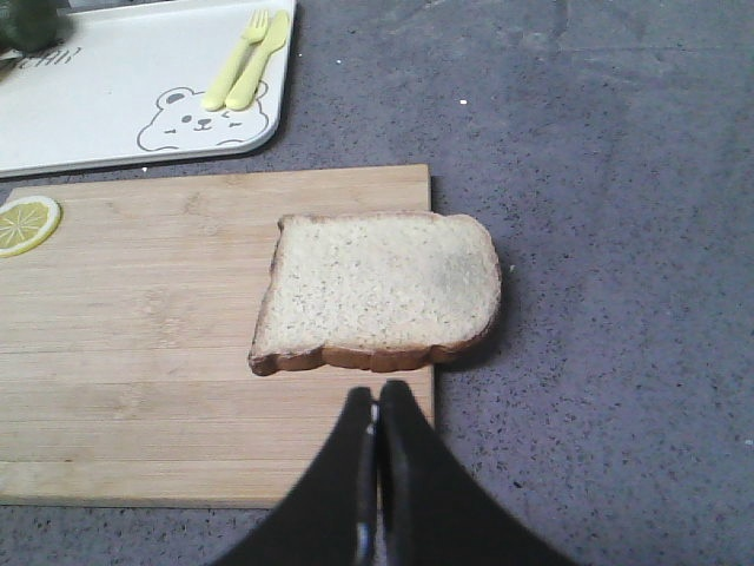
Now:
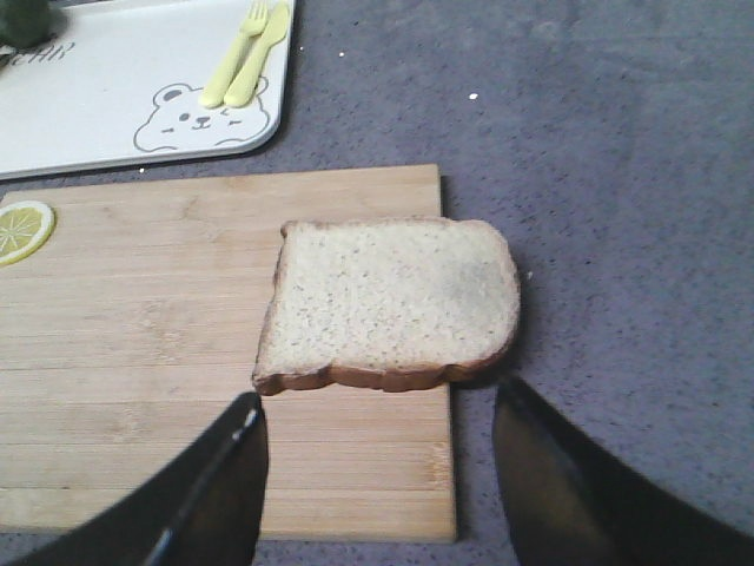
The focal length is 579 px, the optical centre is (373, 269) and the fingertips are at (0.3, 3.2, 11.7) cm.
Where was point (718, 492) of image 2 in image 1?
[678, 463]
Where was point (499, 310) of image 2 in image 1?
[482, 296]
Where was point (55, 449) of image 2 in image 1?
[58, 426]
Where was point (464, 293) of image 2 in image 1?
[449, 281]
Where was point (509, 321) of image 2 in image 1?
[490, 306]
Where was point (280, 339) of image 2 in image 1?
[276, 322]
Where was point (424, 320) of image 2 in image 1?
[412, 305]
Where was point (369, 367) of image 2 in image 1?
[359, 348]
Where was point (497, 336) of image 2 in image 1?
[479, 320]
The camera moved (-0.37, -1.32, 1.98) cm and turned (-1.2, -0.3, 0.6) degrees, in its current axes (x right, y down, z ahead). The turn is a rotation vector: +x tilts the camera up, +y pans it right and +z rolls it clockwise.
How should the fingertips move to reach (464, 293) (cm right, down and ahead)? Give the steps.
In image 1: (449, 281)
Lens distortion: small
Corrected for the turn = (449, 281) rotated by (1.2, 0.3, -0.6) degrees = (452, 268)
Parallax in y = 268 - 293 = -25 px
Pixels from centre = 268 - 269 = -1 px
Depth = (focal length * move down - pixels from centre * move ahead) / parallax = (579 * (-1.32) - (-1) * 1.98) / (-25) = (-764.28 - (-1.98)) / (-25) = -762.3 / (-25) = 30.5 cm
Right of the camera = (x - centre x) * depth / focal length = (464 - 373) * 30.5 / 579 = 4.8 cm
Down from the camera = (y - centre y) * depth / focal length = (293 - 269) * 30.5 / 579 = 1.3 cm
Offset = (right, down, depth) - fingertips = (4.8, 1.3, 30.5) - (0.3, 3.2, 11.7) = (4.5, -1.9, 18.8) cm
If I closed now, would that point be between the fingertips? no
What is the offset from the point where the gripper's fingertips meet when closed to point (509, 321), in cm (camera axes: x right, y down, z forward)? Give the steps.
In image 1: (490, 306)
Lens distortion: small
Corrected for the turn = (490, 306) rotated by (1.2, 0.3, -0.6) degrees = (493, 293)
Parallax in y = 293 - 321 = -28 px
Pixels from centre = 293 - 269 = 24 px
Depth = (focal length * move down - pixels from centre * move ahead) / parallax = (579 * (-1.32) - 24 * 1.98) / (-28) = (-764.28 - 47.52) / (-28) = -811.8 / (-28) = 29.0 cm
Right of the camera = (x - centre x) * depth / focal length = (509 - 373) * 29.0 / 579 = 6.8 cm
Down from the camera = (y - centre y) * depth / focal length = (321 - 269) * 29.0 / 579 = 2.6 cm
Offset = (right, down, depth) - fingertips = (6.8, 2.6, 29.0) - (0.3, 3.2, 11.7) = (6.5, -0.6, 17.3) cm
If I closed now, would that point be between the fingertips? no
